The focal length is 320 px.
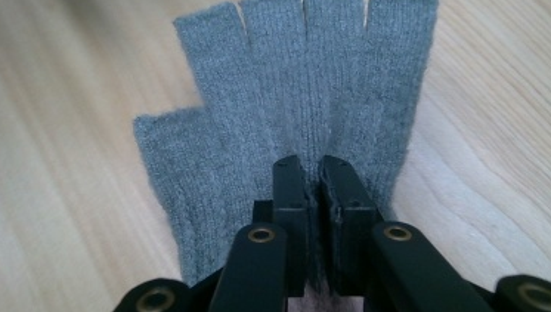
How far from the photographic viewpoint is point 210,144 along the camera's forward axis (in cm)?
10.3

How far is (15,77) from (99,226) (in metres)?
0.097

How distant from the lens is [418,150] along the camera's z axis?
0.484 ft

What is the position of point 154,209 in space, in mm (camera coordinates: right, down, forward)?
(-56, 25, 150)

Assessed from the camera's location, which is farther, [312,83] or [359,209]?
[312,83]

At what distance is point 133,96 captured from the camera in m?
0.165

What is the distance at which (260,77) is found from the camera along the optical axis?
0.106 meters

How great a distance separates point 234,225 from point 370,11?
82 mm

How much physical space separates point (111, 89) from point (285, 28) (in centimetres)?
10.8

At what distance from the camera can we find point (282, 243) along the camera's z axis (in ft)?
0.213

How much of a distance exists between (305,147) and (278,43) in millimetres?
35

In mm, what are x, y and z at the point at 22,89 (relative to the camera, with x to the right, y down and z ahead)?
(-134, -35, 172)

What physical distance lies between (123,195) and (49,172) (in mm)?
41

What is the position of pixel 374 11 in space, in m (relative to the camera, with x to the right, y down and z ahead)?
(0.032, -0.047, 0.104)

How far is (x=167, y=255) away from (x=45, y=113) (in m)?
0.100

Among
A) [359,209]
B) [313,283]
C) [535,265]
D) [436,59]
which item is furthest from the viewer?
[436,59]

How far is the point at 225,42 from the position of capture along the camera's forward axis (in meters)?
0.106

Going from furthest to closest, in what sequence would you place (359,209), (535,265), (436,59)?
(436,59)
(535,265)
(359,209)

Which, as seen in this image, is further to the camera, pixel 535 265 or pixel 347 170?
pixel 535 265

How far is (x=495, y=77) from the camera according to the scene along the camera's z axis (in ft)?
0.502

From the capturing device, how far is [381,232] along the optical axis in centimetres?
6.8

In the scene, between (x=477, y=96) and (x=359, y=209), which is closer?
(x=359, y=209)

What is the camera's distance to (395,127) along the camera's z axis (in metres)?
0.101
